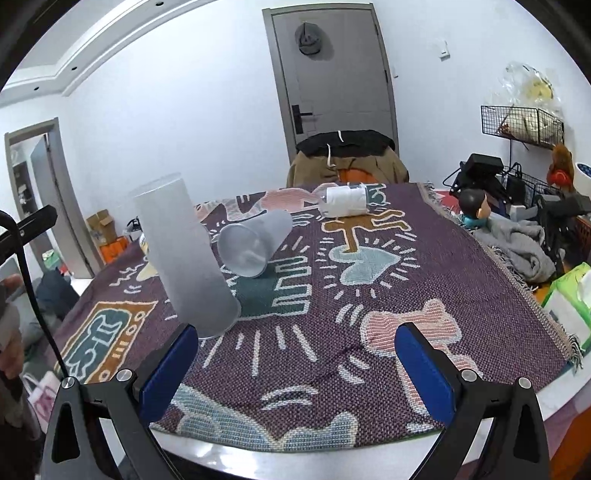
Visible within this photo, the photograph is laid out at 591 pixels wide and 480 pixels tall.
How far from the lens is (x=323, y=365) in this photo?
0.20 meters

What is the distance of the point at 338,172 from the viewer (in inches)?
44.63

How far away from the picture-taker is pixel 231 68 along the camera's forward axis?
1433 mm

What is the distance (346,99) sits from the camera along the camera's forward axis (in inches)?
60.22

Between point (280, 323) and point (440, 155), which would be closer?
point (280, 323)

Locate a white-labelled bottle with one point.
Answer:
(343,201)

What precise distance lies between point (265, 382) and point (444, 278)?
0.25 metres

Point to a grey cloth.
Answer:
(517, 247)

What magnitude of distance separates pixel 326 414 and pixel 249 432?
66 mm

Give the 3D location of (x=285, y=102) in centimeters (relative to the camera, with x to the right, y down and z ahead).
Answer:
(-7.3, -104.3, 156.6)

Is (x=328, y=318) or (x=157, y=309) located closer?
(x=328, y=318)

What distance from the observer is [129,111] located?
1545 millimetres

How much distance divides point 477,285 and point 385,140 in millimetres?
952

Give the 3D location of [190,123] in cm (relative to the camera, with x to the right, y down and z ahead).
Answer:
(-86.3, -98.2, 164.2)

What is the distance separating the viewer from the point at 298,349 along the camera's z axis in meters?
0.22

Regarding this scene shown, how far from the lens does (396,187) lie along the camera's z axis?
57.3 cm

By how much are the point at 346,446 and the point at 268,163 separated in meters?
1.86

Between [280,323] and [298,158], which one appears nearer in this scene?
[280,323]

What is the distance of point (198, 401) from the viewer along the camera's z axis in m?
0.17
